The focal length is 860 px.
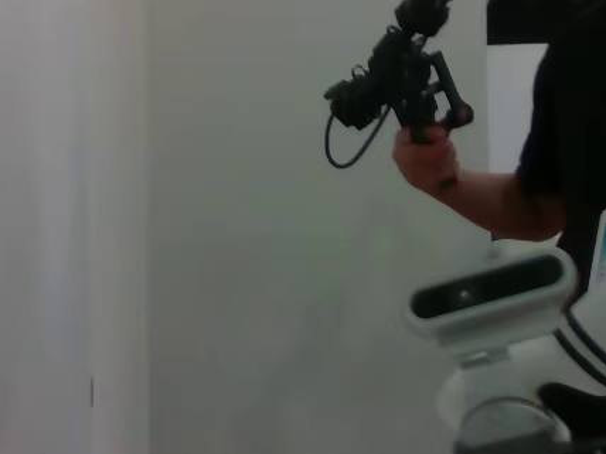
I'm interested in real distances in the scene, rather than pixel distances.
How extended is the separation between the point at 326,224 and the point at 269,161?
0.153 metres

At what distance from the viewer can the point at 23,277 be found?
976mm

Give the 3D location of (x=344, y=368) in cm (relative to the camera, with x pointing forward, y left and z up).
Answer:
(155.3, -7.6, -25.7)

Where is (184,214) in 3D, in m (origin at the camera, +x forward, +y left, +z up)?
(1.564, 0.213, 0.023)

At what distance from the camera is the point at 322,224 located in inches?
61.62

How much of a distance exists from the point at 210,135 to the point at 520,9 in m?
1.308

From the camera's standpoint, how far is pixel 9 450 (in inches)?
36.69

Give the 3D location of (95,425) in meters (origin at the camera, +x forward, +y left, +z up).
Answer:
(1.234, 0.294, -0.283)

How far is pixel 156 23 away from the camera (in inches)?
62.20

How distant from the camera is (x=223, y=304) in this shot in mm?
1556

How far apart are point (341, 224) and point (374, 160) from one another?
0.131 m

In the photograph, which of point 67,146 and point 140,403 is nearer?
point 67,146

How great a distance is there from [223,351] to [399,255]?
1.199 ft

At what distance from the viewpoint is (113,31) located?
1362 mm

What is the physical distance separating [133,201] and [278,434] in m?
0.488

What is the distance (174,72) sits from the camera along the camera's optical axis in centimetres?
157.6

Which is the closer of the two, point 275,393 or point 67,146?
point 67,146

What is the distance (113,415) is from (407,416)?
0.532 metres

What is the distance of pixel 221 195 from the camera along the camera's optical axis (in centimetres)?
156.5

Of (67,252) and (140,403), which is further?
(140,403)

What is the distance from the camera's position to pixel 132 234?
145.5 centimetres
